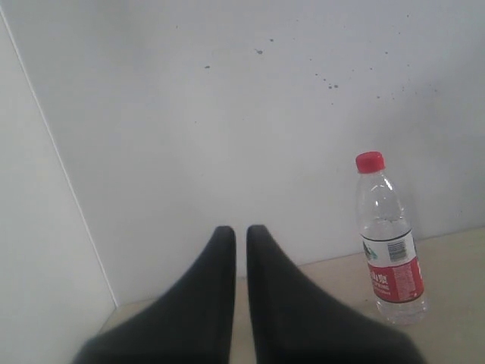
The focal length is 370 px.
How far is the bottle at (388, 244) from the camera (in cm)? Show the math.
Physical size ≈ 23.7 cm
Edges: (366, 152), (407, 323)
Apparent size = √((407 - 366)² + (323 - 152)²) = 176 px
Distance from the camera = focal length · physical size / apparent size = 370 · 23.7 / 176 = 49.8 cm
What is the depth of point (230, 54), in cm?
65.6
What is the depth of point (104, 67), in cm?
67.4
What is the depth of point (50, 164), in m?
0.681
